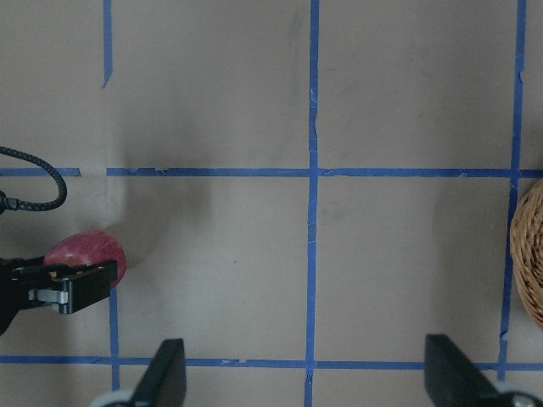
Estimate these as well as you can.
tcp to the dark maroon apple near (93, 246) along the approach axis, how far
9.8in
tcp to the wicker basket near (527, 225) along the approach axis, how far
9.6in
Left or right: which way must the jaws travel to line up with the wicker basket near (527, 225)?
right
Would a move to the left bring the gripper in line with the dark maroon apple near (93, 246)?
yes
